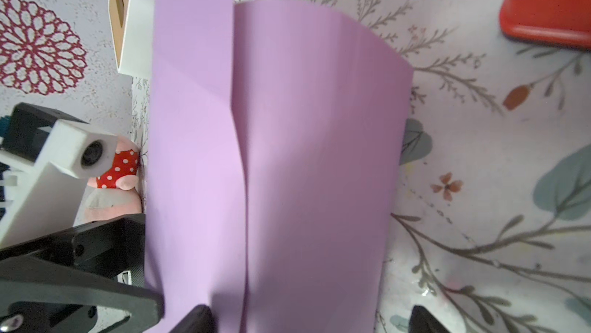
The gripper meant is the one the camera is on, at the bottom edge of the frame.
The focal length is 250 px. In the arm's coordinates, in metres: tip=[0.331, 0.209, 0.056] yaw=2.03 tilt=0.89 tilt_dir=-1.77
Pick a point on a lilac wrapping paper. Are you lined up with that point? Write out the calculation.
Lilac wrapping paper: at (275, 160)
Spot straight below the gripper: (312, 321)
Gap right in the image ≈ 0.010 m (measured parallel to the ground, though from here the point appears left of the landing spot)
Gap up in the image ≈ 0.055 m
Image right, in the arm's axes = (cos(yaw), sin(yaw)) = (cos(2.03), sin(2.03)) = (-0.443, 0.896)
Image up, in the arm's axes = (-sin(yaw), cos(yaw)) = (-0.896, -0.443)
Move = gap right × image right + gap up × image up = 0.010 × (-0.443, 0.896) + 0.055 × (-0.896, -0.443) = (-0.054, -0.015) m
Target = tip + move = (0.331, 0.209) + (-0.054, -0.015) = (0.277, 0.194) m
Length of the move = √((-0.054)² + (-0.015)²) = 0.056 m
Lined up (within 0.02 m)? 0.056 ≥ 0.02, so no
